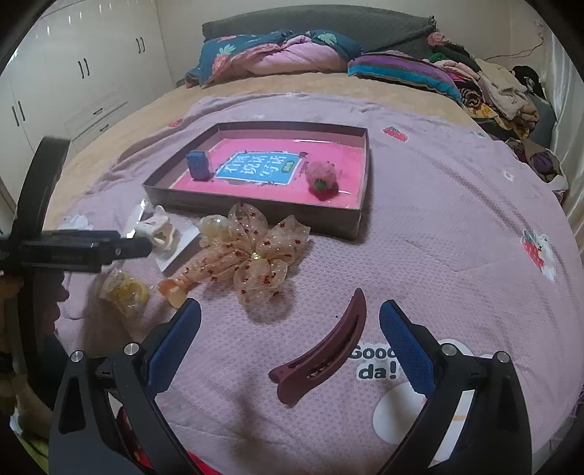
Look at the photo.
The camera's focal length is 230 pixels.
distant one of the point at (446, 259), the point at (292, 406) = the point at (446, 259)
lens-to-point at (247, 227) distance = 215 millimetres
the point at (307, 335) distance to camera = 169 millimetres
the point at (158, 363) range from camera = 62 millimetres
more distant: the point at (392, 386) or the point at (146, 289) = the point at (146, 289)
